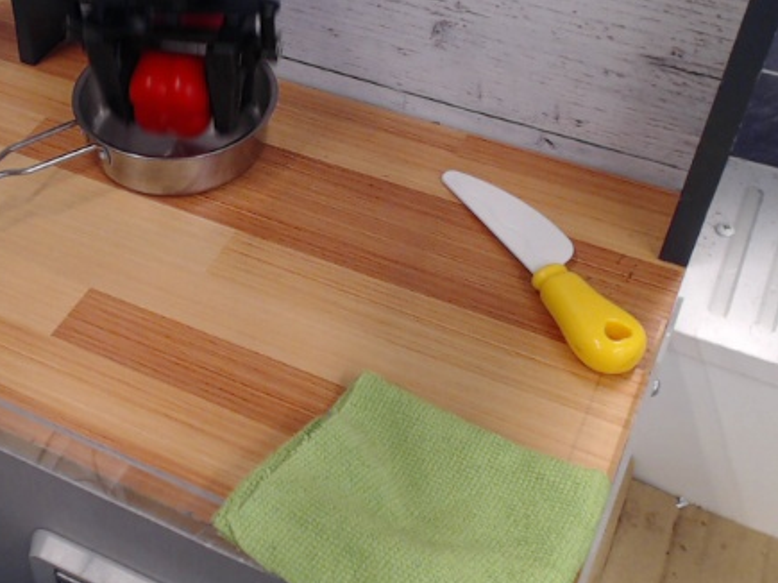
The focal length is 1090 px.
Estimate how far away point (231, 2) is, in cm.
46.4
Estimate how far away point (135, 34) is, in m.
0.489
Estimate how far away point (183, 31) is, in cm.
48.5
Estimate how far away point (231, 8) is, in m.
0.461
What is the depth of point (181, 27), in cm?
48.7
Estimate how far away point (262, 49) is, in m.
0.470
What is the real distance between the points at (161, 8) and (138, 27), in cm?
2.8
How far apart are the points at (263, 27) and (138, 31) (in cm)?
6.0
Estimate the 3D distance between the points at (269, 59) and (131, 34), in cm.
6.5
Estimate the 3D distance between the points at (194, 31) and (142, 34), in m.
0.024
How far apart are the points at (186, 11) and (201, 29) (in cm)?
2.3
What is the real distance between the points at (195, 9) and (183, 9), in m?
0.005
